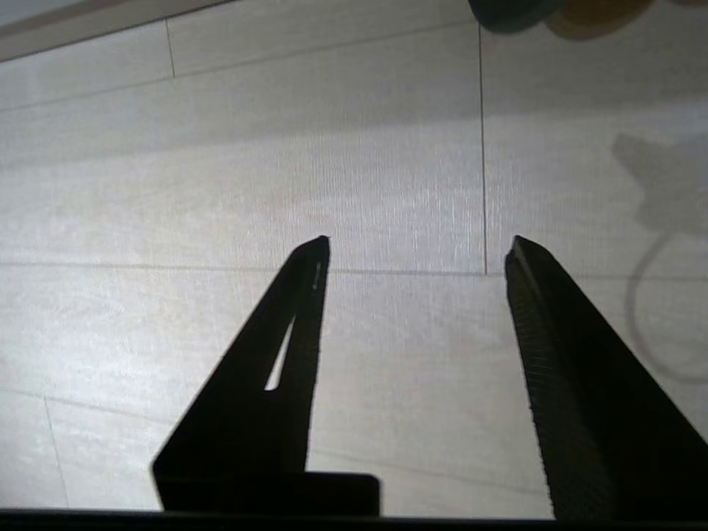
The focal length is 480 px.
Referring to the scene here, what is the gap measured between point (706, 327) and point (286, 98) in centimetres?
38.6

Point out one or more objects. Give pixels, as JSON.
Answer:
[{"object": "skirting strip", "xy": [51, 33]}]

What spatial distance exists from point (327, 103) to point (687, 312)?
1.079 ft

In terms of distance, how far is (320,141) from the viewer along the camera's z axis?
0.434m

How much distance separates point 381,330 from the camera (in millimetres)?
442

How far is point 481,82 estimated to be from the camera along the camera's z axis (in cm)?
36.4

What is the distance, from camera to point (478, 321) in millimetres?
400

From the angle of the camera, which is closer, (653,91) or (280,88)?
(653,91)

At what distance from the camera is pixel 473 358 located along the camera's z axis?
16.05 inches

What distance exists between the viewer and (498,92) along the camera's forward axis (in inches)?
14.17

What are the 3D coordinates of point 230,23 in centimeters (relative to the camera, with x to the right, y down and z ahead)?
(-11.4, -22.4, 45.1)

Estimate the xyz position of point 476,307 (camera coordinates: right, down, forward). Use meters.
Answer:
(0.104, 0.036, 0.398)

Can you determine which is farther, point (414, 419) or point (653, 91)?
point (414, 419)

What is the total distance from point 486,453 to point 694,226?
0.248m

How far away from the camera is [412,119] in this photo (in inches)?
15.48

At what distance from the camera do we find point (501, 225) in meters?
0.377

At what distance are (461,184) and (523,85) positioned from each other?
0.086 meters
